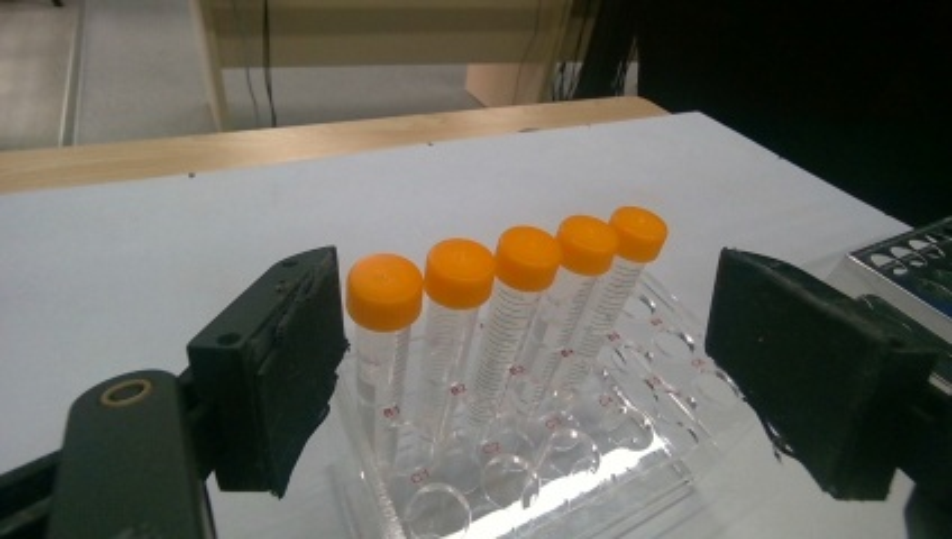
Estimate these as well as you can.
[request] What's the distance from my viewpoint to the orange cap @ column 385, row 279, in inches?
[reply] Approximately 5.2 inches.
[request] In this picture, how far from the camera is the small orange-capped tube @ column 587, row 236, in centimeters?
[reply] Around 16.5 centimeters.
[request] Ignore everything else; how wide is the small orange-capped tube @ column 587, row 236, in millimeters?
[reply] About 19 millimeters across.
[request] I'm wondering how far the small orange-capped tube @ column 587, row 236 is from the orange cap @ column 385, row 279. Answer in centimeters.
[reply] approx 7.2 centimeters
